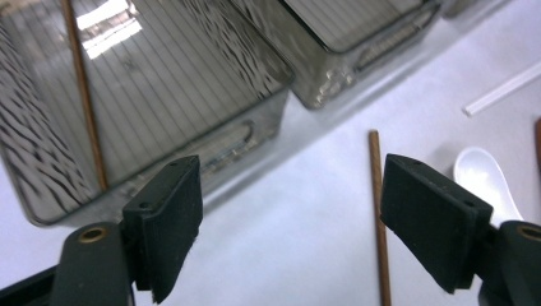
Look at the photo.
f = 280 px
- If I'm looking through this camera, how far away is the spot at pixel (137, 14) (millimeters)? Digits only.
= 261
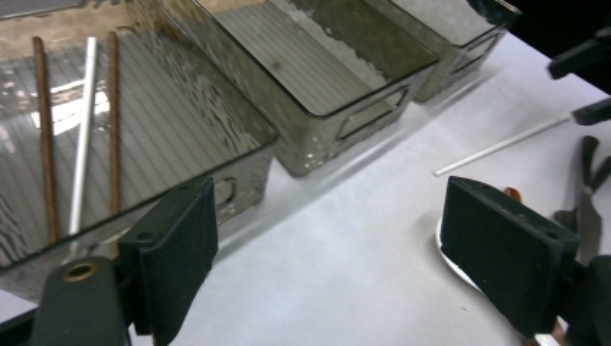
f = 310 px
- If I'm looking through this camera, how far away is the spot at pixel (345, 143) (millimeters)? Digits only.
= 272
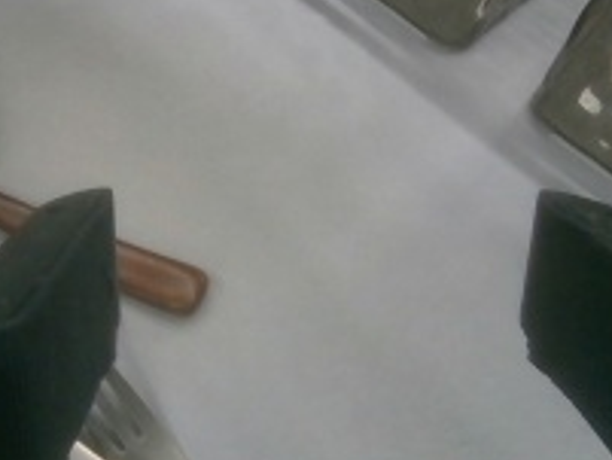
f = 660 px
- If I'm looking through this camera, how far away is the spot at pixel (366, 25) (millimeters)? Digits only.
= 264
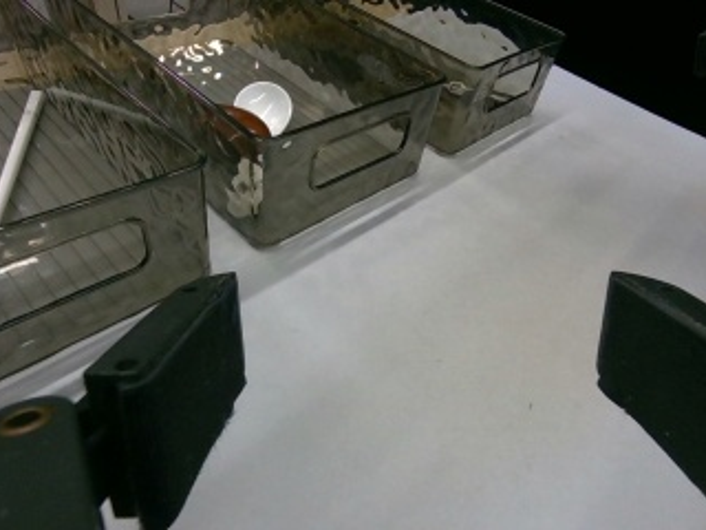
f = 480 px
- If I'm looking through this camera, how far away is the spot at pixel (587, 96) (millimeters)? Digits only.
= 518
